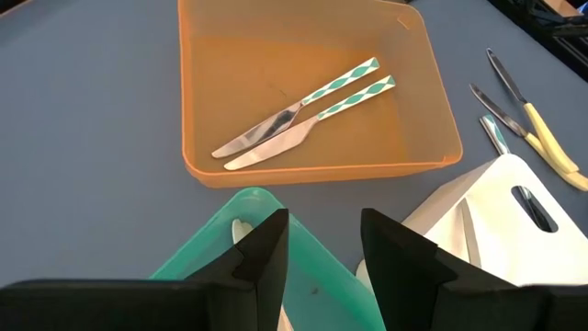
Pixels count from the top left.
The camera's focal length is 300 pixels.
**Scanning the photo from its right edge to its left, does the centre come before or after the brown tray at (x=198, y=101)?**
before

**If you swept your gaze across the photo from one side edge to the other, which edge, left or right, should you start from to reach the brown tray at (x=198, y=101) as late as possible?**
right

